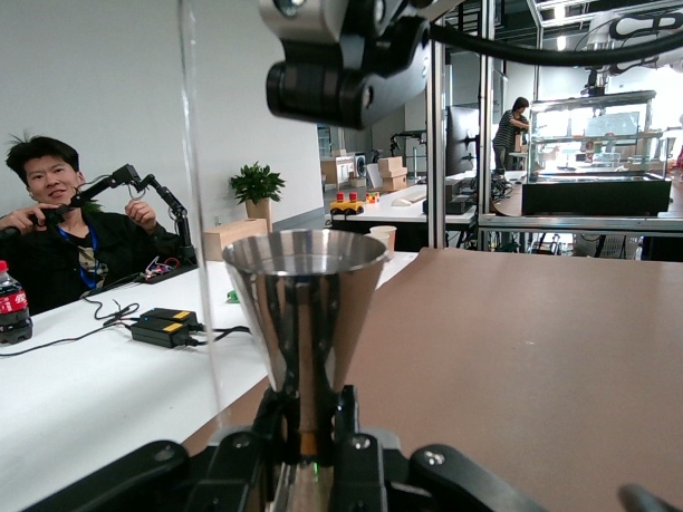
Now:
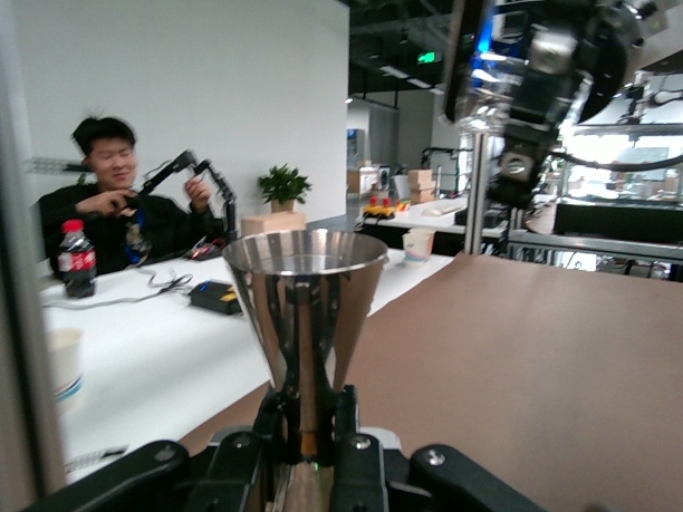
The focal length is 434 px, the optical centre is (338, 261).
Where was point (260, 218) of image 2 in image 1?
[217, 229]
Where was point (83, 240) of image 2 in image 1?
[9, 281]
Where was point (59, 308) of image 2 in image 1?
out of view
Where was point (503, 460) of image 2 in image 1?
hidden
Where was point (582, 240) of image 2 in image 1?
[550, 219]
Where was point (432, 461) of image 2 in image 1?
on the gripper
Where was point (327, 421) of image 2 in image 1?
on the gripper
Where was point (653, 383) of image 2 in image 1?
[611, 387]
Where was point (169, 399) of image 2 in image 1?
[87, 464]
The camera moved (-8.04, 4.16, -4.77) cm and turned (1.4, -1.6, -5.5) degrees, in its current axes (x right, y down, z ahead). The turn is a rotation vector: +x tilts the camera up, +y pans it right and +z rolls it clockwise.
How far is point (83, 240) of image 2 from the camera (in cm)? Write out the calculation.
Match in image 1: (9, 281)
Lens distortion: small
Without the rotation = (9, 281) rotated by (-1.4, 1.6, 5.5) degrees = (27, 261)
Disparity in x = 27 − 83 = -56 px
Pixels from centre = 27 − 338 = -311 px
Depth = (focal length × move right − pixels from centre × move ahead) ÷ disparity = (434 × (-8.04) − (-311) × (-4.77)) ÷ (-56) = (-3489.36 − 1483.47) ÷ (-56) = -4972.83 ÷ (-56) = 88.8 cm
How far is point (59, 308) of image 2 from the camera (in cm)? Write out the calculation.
Match in image 1: out of view, so can't triangulate
Depth by eye ≈ 83.8 cm
